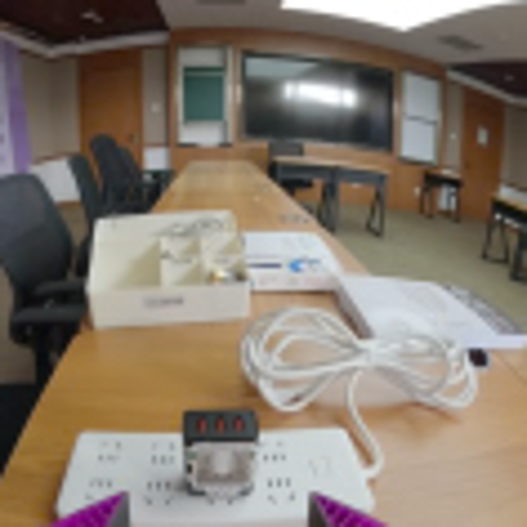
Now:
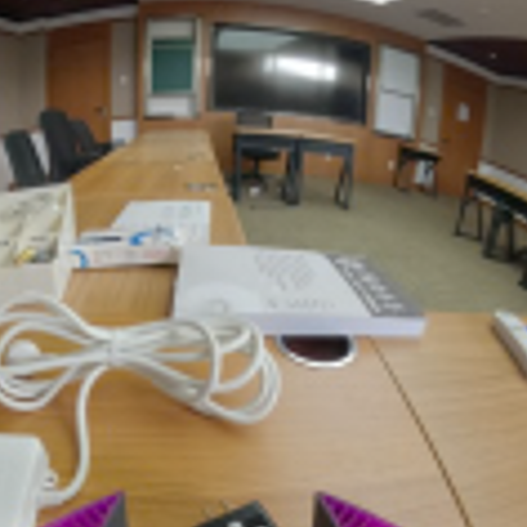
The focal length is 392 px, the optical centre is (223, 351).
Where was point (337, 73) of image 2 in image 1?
[359, 100]
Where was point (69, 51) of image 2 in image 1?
[100, 77]
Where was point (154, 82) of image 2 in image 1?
[185, 110]
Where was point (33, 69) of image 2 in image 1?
[65, 94]
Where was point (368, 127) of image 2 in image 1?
[394, 154]
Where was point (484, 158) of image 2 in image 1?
[504, 181]
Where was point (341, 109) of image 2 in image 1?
[367, 136]
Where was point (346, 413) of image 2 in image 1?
[504, 400]
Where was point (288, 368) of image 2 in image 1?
hidden
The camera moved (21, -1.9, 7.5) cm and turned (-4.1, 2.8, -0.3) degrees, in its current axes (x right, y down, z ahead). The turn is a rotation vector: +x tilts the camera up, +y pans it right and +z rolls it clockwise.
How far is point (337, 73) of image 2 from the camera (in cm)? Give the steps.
In image 1: (359, 100)
Lens distortion: too large to triangulate
Depth ≈ 421.9 cm
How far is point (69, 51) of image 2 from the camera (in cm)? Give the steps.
In image 1: (100, 77)
Lens distortion: too large to triangulate
Depth ≈ 374.6 cm
